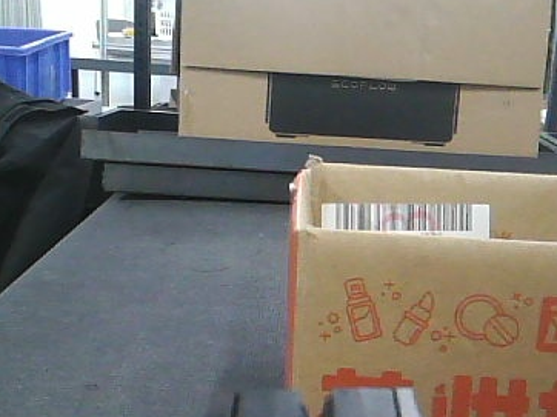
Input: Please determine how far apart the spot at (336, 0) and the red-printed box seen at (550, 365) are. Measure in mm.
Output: 671mm
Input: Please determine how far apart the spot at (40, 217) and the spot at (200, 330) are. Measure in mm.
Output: 680mm
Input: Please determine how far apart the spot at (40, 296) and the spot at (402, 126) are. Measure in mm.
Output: 500mm
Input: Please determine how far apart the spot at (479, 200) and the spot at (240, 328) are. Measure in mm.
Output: 229mm
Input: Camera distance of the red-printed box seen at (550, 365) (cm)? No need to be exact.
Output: 31cm
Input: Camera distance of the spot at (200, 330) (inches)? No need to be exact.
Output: 23in
